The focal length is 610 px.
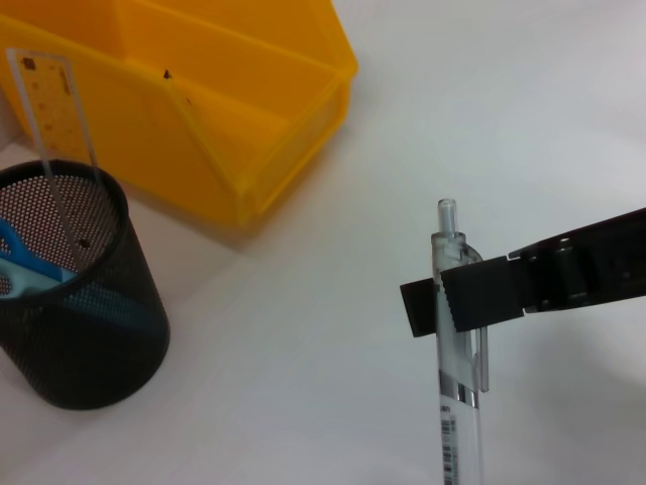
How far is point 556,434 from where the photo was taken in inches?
12.21

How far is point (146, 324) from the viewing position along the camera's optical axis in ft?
1.014

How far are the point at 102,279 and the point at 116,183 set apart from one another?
46mm

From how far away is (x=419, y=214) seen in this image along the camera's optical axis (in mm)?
403

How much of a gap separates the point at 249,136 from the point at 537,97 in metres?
0.223

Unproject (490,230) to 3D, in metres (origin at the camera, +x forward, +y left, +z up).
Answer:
(0.394, -0.111, 0.009)

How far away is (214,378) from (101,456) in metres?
0.065

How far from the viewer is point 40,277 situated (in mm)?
296

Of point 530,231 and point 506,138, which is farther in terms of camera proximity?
point 506,138

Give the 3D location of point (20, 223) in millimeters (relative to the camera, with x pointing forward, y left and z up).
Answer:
(300, 143, 10)

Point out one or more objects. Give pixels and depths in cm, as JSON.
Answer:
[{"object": "pen holder", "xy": [80, 314], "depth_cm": 26.5}, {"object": "yellow trash can", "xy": [222, 131], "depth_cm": 45.3}]

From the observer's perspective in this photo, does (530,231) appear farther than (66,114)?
Yes

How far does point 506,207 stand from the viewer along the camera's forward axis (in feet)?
1.332

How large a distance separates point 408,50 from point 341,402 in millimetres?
322

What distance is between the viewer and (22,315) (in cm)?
25.2

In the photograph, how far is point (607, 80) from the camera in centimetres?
48.9

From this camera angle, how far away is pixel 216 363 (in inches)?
13.23

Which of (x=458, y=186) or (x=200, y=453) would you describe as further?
(x=458, y=186)
